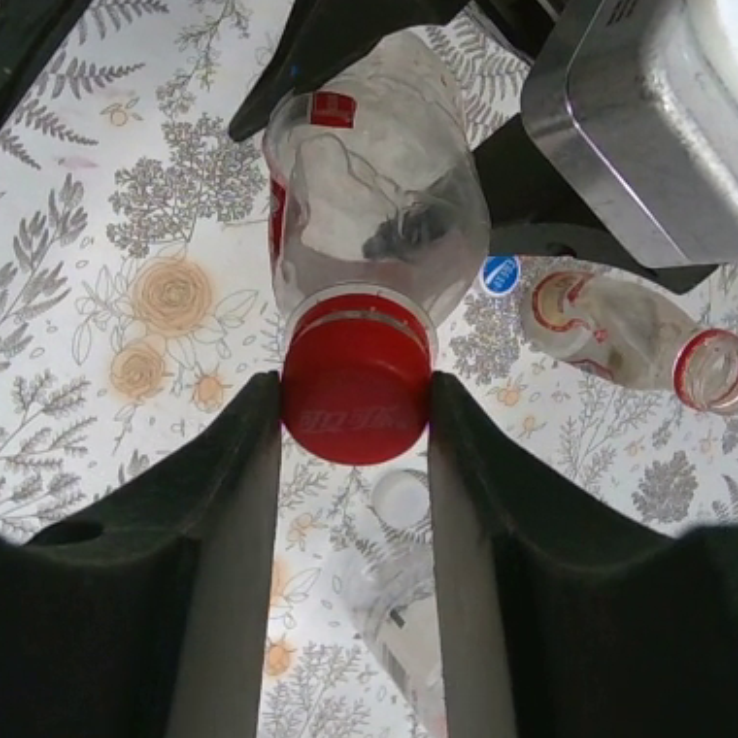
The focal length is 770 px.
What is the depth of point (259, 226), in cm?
39.8
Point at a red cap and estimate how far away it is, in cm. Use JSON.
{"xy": [356, 371], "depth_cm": 13.6}
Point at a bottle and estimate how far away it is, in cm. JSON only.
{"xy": [599, 323], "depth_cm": 42.4}
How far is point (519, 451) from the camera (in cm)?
10.2
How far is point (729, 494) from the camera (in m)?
0.59
